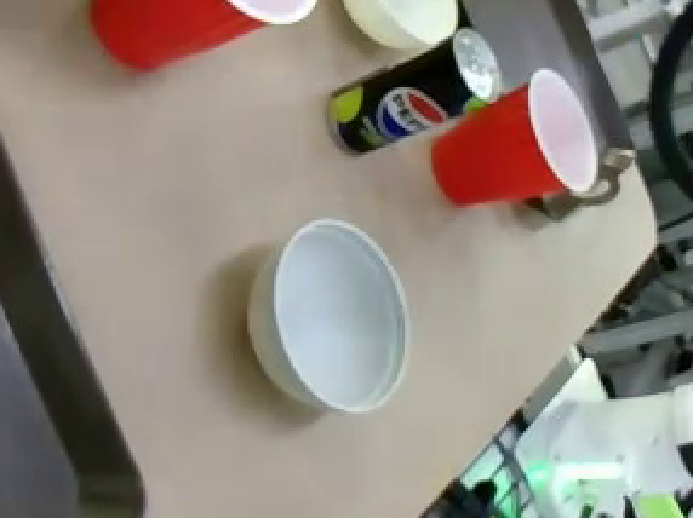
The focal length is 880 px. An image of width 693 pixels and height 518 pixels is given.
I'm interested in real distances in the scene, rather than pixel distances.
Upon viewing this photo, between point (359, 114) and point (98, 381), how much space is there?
281 mm

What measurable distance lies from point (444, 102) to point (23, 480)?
0.336m

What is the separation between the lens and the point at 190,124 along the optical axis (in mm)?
525

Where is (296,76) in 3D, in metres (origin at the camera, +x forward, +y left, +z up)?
(0.616, 0.035, 0.130)

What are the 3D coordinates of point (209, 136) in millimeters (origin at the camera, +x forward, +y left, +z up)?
(534, 85, 75)

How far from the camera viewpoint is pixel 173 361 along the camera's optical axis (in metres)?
0.475

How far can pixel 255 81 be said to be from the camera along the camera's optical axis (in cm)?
57.8

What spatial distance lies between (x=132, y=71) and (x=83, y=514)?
251 millimetres

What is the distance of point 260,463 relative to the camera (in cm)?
50.5

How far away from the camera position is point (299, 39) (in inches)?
24.61

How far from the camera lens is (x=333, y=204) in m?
0.614

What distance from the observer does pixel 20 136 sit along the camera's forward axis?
42.5 cm

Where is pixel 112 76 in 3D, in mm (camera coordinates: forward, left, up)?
(483, 134, 104)

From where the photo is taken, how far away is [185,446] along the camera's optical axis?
0.467m

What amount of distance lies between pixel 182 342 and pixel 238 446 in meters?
0.069

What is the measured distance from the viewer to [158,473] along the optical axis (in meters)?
0.445
